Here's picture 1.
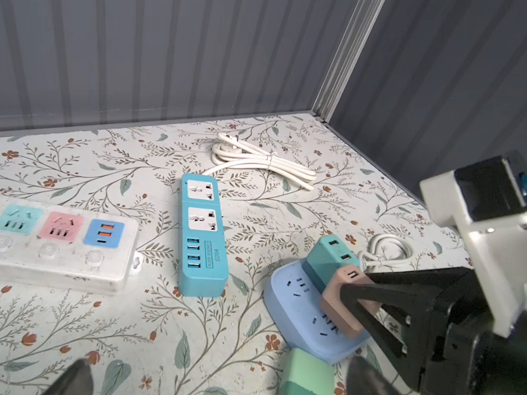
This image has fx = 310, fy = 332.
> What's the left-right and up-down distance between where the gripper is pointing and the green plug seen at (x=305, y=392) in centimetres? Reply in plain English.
7.4 centimeters right and 15.9 centimeters down, roughly.
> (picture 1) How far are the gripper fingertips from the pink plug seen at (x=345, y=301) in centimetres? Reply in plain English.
approx 20.0 centimeters
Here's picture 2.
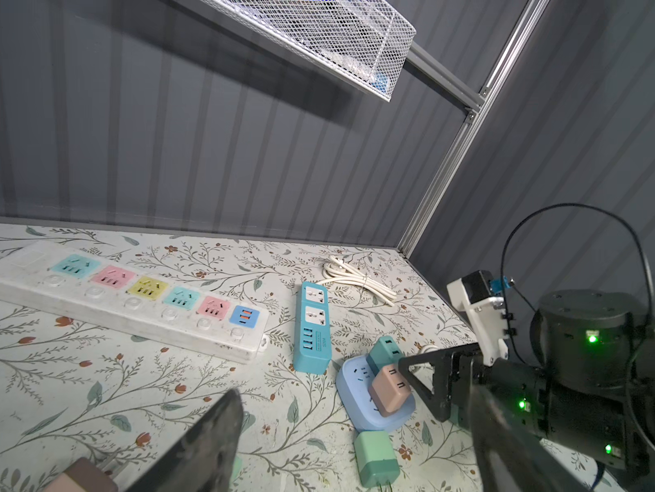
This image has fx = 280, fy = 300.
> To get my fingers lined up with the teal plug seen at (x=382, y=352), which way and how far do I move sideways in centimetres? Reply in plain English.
Close to 4.2 centimeters right.
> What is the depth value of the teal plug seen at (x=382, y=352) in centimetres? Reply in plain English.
Roughly 39.2 centimeters.
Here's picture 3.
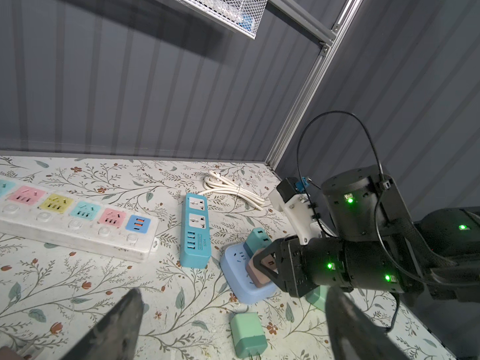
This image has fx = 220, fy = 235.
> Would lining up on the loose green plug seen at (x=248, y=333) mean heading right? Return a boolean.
True
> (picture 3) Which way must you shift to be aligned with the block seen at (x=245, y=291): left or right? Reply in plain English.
I'm going with right.
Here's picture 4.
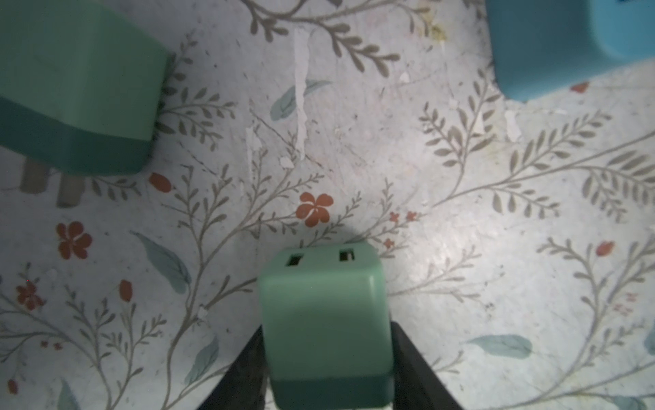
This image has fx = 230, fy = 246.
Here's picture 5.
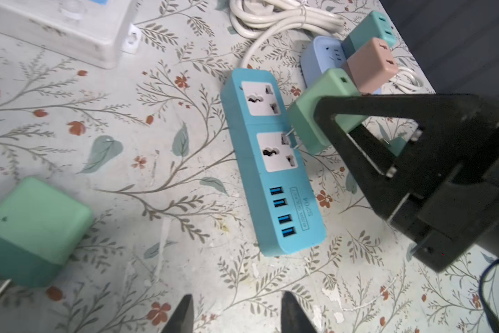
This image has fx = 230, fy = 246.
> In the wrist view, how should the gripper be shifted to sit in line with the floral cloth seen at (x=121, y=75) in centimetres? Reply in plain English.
That's 9.7 centimeters left and 7.0 centimeters up.
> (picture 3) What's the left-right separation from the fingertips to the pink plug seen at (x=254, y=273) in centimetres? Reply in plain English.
Looks like 3.9 centimeters right.
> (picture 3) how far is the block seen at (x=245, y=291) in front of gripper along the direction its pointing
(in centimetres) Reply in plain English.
Roughly 18.6 centimeters.
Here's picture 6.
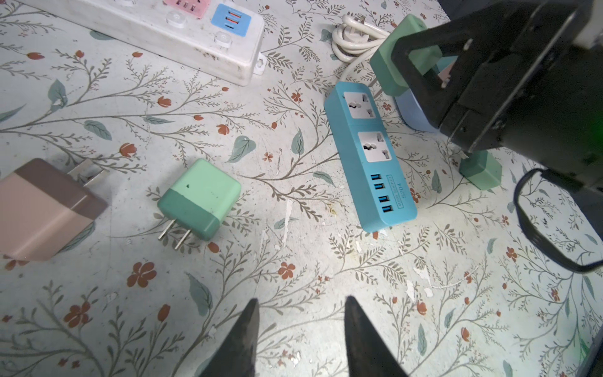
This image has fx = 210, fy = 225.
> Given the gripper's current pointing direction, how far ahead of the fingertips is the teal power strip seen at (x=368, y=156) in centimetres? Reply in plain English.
Around 14.5 centimeters forward.
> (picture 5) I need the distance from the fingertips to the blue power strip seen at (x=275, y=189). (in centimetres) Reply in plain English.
The fingertips are 10.6 centimeters from the blue power strip seen at (x=275, y=189).
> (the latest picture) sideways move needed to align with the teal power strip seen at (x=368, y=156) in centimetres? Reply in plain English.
Estimate: 7.0 centimeters right.
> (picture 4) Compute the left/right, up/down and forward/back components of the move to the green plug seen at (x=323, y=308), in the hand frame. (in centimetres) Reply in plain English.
I'd say 0.1 centimeters left, 2.9 centimeters up and 1.1 centimeters back.
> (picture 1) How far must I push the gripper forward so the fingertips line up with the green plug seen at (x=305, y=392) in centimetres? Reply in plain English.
The green plug seen at (x=305, y=392) is 9.8 centimeters ahead.
